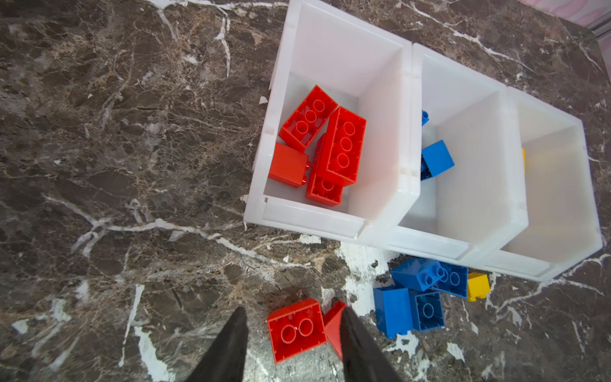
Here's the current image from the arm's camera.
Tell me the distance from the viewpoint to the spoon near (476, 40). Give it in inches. I don't see a spoon.
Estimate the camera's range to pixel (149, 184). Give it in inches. 7.6 inches
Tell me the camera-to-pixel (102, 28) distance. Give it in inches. 8.1 inches
